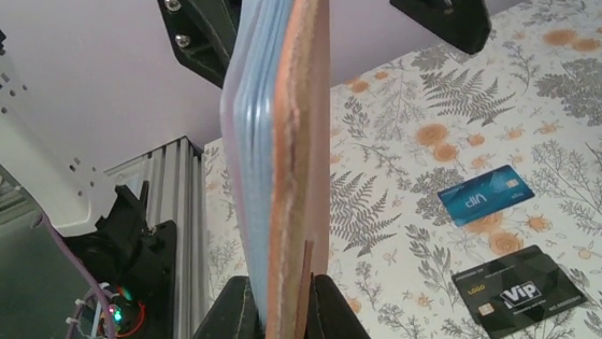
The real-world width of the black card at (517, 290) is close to 8.8 centimetres.
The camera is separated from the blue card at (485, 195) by 49.7 centimetres.
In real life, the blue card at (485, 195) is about 8.5 centimetres long.
